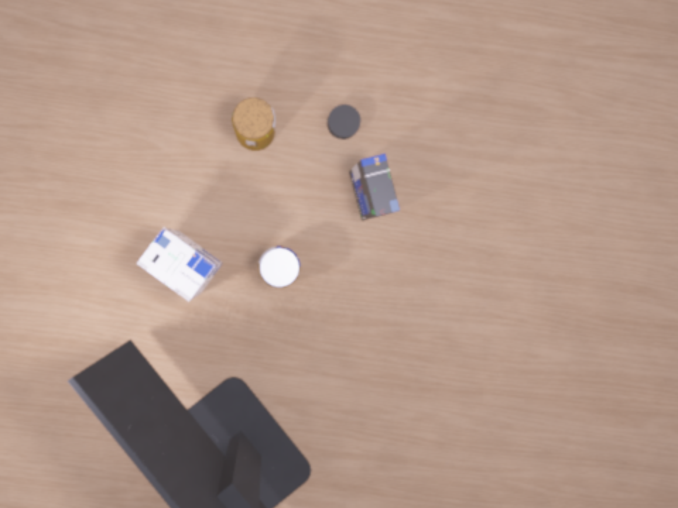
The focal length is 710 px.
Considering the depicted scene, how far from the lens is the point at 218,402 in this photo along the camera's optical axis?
1184 millimetres

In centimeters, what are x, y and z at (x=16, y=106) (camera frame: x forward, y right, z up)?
(115.8, -53.4, 24.4)

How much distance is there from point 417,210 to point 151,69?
0.506 m

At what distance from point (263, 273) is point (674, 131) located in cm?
75.8

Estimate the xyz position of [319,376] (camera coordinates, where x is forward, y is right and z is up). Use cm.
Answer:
(121.0, -3.3, -20.7)

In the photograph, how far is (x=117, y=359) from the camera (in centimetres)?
95.2

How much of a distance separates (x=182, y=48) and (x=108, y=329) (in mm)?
486

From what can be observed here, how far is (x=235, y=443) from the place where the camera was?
112.4cm

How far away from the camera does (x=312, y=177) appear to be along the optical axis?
47.47 inches

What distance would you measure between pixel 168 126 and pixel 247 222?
20.8 centimetres

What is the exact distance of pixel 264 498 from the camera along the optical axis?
1192mm

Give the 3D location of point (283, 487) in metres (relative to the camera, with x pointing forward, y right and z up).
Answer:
(1.195, -0.094, -0.391)

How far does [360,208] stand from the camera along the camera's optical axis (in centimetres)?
118.0

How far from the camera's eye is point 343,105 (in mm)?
1181

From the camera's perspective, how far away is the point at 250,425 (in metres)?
1.189

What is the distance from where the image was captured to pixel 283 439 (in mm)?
1195
